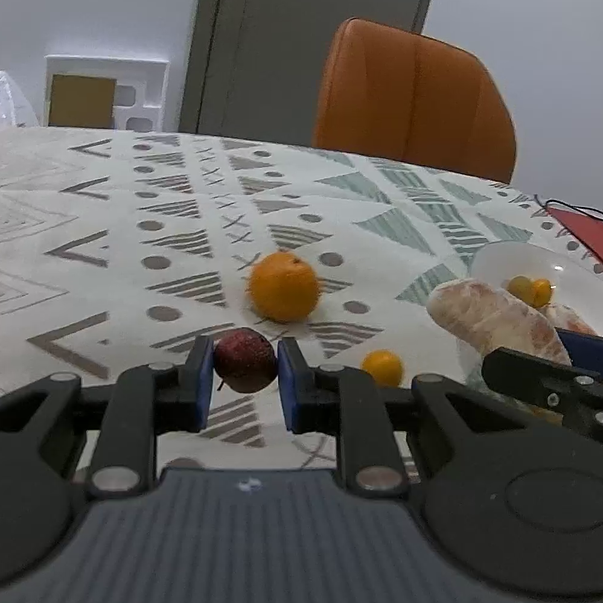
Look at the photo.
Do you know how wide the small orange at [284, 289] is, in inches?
About 1.6 inches.
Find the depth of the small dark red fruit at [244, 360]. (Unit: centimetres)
About 13.2 centimetres.
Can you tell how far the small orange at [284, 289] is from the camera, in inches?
About 10.1 inches.
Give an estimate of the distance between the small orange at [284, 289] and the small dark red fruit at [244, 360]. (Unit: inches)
About 5.0 inches.
